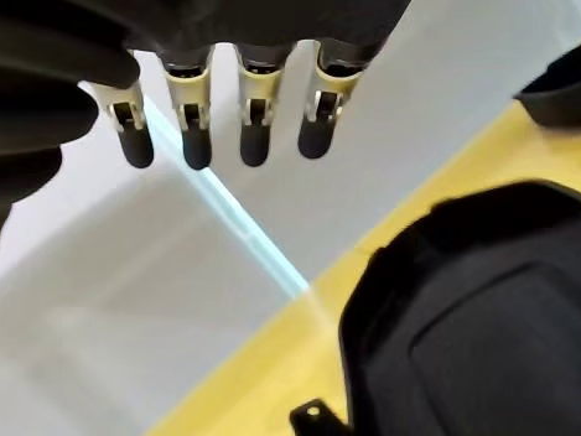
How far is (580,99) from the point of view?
378mm

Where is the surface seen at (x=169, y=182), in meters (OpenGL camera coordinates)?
(-0.195, 0.057, -0.609)

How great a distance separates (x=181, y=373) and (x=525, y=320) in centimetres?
54.5

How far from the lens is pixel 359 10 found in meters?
0.085

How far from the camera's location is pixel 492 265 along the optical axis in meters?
0.298

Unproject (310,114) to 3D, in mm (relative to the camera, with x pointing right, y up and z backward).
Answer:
(7, 40, -154)

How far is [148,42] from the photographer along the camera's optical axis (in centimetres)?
7.2

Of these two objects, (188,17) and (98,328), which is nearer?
(188,17)

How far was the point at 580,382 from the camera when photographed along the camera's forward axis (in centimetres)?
19.7

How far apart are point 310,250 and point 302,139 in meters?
0.529

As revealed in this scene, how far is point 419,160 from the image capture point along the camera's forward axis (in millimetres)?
734

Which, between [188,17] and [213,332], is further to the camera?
[213,332]

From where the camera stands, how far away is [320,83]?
13.8cm

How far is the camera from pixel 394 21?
0.303 feet

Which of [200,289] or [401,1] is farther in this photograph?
[200,289]

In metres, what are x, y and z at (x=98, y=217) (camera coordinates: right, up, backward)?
(-0.301, 0.001, -0.581)

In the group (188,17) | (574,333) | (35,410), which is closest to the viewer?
(188,17)

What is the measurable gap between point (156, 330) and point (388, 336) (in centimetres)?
43.8

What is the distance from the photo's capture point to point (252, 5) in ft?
0.250

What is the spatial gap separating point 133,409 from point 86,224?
1.044 feet

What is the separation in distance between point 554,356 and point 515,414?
3.6cm

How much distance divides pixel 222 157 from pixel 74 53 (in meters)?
0.585

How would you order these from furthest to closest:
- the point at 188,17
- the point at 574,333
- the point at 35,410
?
the point at 35,410
the point at 574,333
the point at 188,17
